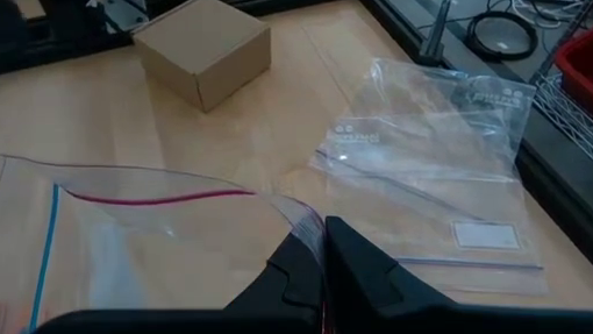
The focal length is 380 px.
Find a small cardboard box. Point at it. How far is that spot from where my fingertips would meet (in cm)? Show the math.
Where the fingertips would meet: at (318, 232), depth ≈ 10.9 cm
Small cardboard box: at (201, 47), depth ≈ 38.0 cm
Ahead = object depth - fingertip depth = 38.0 - 10.9 = 27.1 cm
Right of the fingertips ≈ -9.1 cm
Down from the fingertips ≈ -14.0 cm
Distance = √(ahead² + right² + down²) = √(27.1² + (-9.1)² + (-14.0)²) = 31.8 cm
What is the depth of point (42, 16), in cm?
46.4
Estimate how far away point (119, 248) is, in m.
0.305
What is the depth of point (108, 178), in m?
0.348
